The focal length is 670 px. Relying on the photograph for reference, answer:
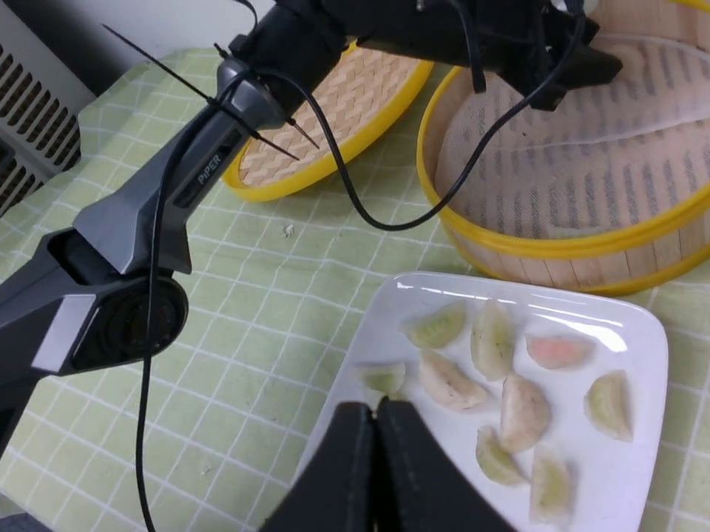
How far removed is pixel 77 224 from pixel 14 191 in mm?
588

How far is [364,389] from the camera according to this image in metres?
0.54

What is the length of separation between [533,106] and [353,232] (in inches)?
8.44

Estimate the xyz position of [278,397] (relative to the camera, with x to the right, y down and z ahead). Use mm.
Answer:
(-67, 115, 583)

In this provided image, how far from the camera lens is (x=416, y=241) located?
61.2 centimetres

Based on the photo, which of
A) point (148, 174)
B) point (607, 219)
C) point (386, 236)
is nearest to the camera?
point (148, 174)

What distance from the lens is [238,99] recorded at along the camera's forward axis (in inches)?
16.52

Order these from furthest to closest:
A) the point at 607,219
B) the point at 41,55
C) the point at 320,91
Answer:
the point at 41,55
the point at 320,91
the point at 607,219

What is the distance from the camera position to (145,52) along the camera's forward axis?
1.03 m

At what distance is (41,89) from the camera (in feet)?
3.08

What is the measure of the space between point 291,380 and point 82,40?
0.77 meters

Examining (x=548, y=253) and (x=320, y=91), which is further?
(x=320, y=91)

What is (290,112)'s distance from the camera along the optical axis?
0.43m

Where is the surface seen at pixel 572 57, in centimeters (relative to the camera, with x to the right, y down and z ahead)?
(16.5, -15.8, 51.5)

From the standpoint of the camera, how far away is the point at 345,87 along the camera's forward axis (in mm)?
762

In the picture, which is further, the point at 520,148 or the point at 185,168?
the point at 520,148

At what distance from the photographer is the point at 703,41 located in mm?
550

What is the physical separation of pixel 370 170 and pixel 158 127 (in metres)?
0.36

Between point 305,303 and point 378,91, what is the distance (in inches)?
9.49

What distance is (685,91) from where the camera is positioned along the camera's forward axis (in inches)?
21.44

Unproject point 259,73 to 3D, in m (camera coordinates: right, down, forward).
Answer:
(-0.059, -0.119, 0.417)

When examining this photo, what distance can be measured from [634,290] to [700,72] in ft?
0.64
